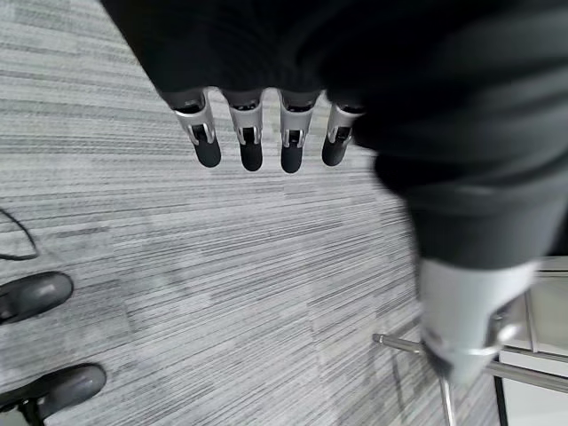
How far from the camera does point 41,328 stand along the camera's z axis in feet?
1.57

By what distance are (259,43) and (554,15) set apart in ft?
0.19

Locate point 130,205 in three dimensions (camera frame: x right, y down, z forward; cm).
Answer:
(-33.1, -5.0, 57.8)

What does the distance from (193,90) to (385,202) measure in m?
1.14

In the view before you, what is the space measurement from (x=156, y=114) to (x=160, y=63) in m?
0.64

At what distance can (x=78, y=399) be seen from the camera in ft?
1.58

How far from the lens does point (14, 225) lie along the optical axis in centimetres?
47.2

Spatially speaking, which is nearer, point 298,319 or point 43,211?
point 43,211

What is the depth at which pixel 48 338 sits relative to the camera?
484 mm

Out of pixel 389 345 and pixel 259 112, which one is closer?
pixel 259 112

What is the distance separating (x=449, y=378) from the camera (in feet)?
0.51

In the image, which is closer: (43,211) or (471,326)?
(471,326)

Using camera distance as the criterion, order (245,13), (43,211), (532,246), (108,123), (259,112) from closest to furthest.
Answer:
(245,13), (532,246), (259,112), (43,211), (108,123)

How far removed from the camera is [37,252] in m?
0.49

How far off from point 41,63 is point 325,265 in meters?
0.82

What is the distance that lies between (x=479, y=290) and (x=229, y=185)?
67.1 cm

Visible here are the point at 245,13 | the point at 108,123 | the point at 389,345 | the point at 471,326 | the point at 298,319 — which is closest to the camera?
the point at 245,13

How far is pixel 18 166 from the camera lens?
1.582ft

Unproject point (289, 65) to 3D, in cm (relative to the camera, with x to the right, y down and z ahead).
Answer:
(0.0, -4.3, 7.2)

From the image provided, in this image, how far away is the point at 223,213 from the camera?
69.9cm

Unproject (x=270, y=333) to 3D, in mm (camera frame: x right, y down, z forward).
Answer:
(-51, 281, 749)

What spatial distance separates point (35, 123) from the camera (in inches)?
19.78

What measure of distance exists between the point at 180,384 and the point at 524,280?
2.225ft
